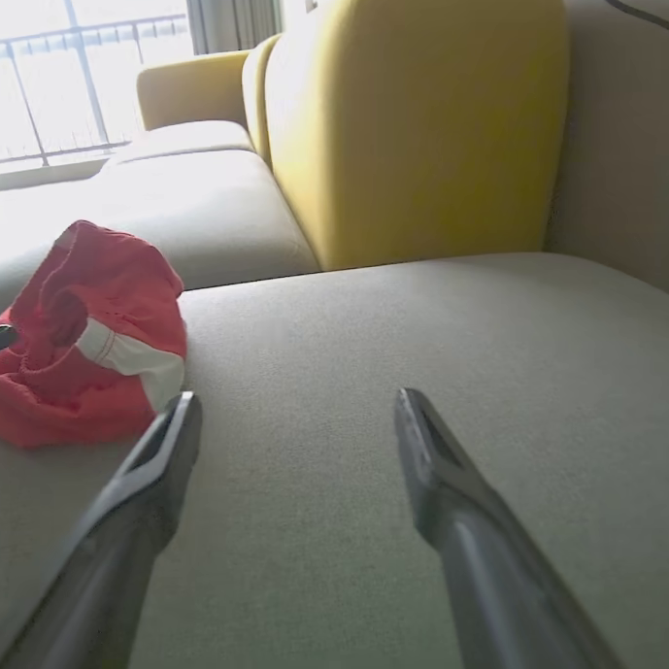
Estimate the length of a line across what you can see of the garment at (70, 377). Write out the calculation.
True size: about 15.0 cm
Endpoints: (19, 445), (162, 257)
Size in pixels = sqrt((162 - 19)^2 + (445 - 257)^2) = 236 px
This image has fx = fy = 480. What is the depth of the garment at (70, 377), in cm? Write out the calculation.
Depth = focal length * true size / size in pixels = 480 * 15.0 / 236 = 30.5 cm
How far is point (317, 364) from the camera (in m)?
0.344
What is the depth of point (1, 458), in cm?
29.6
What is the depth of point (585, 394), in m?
0.285
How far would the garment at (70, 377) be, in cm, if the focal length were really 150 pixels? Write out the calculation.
Depth = focal length * true size / size in pixels = 150 * 15.0 / 236 = 9.5 cm
